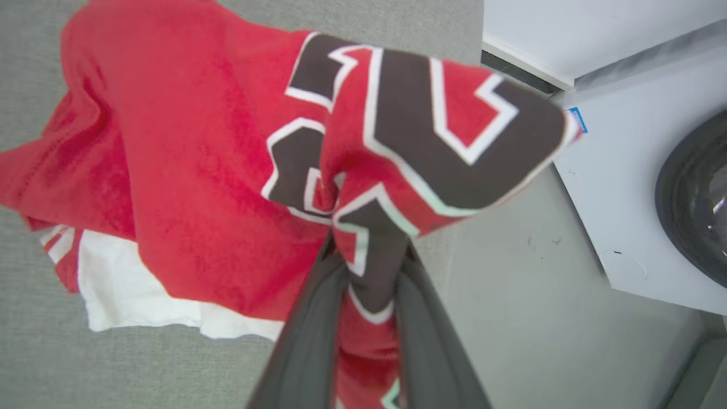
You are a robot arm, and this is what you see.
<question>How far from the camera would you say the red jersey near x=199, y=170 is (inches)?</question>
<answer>Approx. 4.0 in</answer>
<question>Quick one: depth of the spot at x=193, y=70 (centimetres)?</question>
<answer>Approx. 10.0 cm</answer>
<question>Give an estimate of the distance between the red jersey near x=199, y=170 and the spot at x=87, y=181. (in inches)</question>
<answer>Approx. 2.4 in</answer>
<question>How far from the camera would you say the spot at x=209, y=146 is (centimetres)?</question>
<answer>Approx. 10.2 cm</answer>
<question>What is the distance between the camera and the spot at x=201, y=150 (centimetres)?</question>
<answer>Approx. 10.1 cm</answer>
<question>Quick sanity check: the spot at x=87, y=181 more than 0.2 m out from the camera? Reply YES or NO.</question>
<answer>NO</answer>
